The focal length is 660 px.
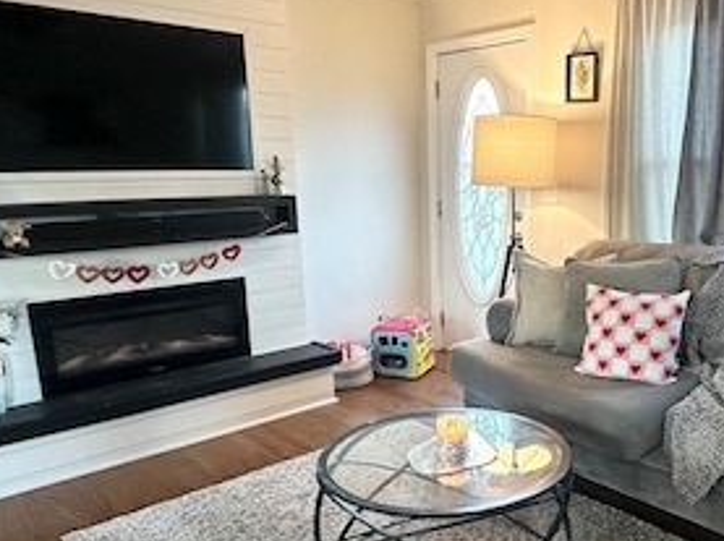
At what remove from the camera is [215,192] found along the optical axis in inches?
147

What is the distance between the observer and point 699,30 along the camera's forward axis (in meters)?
2.86

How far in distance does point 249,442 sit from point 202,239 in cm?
105

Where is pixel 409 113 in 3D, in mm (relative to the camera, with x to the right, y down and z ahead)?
(387, -1070, 4680)

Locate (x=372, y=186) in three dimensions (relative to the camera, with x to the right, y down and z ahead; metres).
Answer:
(0.13, -0.55, 4.57)

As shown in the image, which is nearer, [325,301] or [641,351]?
[641,351]

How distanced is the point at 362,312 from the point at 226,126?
1.53m

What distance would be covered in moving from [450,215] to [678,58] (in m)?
1.94

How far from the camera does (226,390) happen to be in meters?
3.51

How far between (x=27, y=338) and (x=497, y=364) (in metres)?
2.12

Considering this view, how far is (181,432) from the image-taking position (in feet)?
11.3

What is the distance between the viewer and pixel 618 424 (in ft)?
7.00

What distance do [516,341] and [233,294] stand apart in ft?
5.31

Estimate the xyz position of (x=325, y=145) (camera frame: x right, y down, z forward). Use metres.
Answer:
(-0.17, -0.77, 4.33)

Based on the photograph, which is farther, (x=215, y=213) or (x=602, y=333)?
(x=215, y=213)

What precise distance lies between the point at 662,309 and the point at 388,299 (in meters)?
2.48

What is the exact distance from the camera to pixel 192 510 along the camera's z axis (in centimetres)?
271

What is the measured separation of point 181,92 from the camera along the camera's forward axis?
141 inches

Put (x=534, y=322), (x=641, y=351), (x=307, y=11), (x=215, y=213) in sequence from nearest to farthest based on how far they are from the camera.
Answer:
(x=641, y=351) < (x=534, y=322) < (x=215, y=213) < (x=307, y=11)

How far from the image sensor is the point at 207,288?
146 inches

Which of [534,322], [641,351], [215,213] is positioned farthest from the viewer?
[215,213]

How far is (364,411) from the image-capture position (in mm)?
3682
